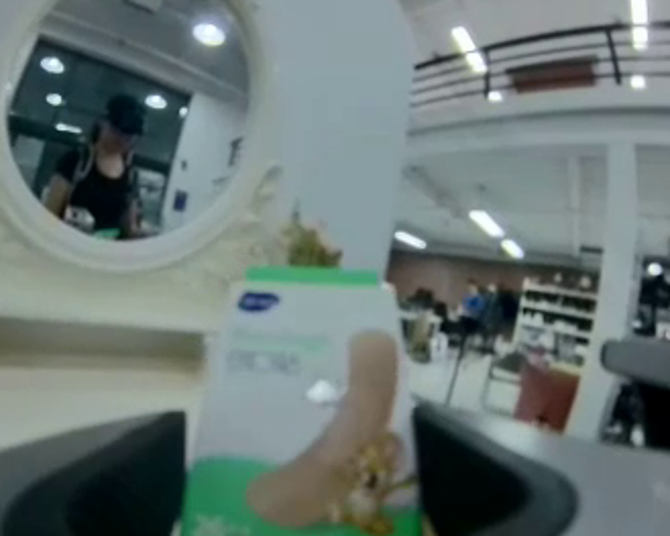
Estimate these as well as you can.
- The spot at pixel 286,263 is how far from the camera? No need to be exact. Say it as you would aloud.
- Sixty-nine centimetres.
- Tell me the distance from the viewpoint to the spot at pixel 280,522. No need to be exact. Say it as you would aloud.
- Nine centimetres.
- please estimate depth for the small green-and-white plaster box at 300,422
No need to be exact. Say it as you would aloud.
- Ten centimetres.
